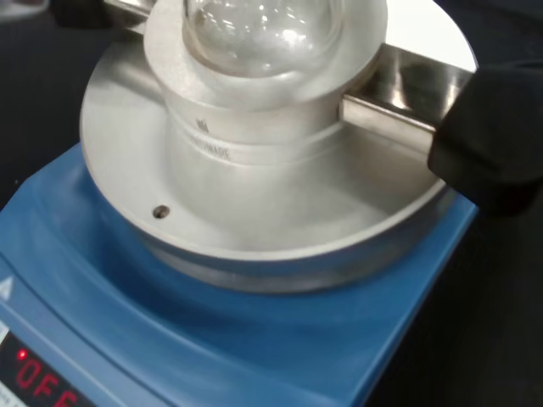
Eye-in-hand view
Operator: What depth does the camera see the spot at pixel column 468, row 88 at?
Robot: 14.2 cm
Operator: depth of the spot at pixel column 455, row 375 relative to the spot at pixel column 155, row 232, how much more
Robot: 5.6 cm
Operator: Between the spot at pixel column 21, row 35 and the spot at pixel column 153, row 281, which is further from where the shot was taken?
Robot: the spot at pixel column 21, row 35
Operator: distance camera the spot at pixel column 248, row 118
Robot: 15.1 cm
